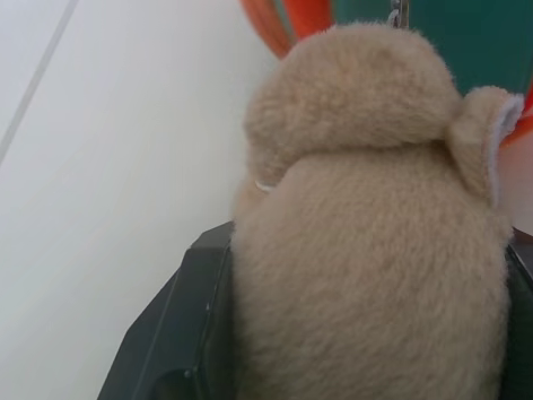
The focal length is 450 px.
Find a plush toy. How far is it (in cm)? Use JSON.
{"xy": [374, 232], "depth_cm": 6.8}
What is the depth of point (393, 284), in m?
0.066
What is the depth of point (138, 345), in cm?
6.3
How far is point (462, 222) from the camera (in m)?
0.070
